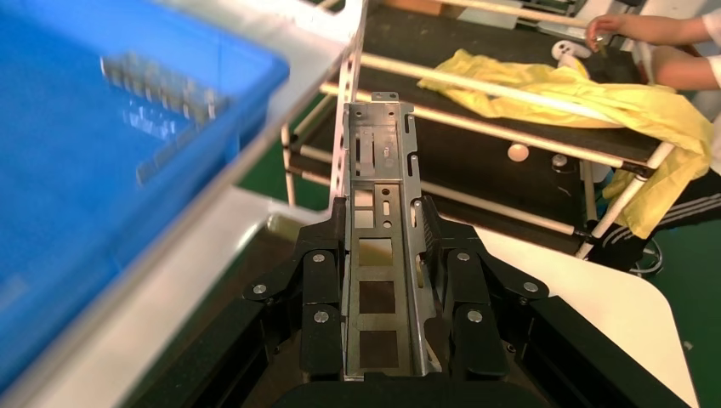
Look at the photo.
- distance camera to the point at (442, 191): 127 cm
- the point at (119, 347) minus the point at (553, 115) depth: -47 cm
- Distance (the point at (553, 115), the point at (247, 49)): 88 cm
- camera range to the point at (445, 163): 138 cm
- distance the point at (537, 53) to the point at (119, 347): 143 cm
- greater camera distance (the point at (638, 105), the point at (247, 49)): The point at (638, 105)
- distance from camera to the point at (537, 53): 128 cm
